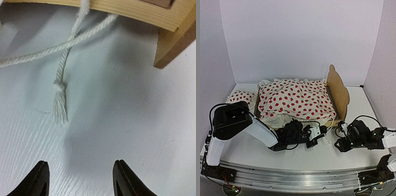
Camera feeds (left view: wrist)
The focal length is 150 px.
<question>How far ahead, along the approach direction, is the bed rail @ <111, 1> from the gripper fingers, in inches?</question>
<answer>1.5 in</answer>
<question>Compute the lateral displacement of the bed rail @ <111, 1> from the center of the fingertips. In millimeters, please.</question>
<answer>right 20 mm</answer>
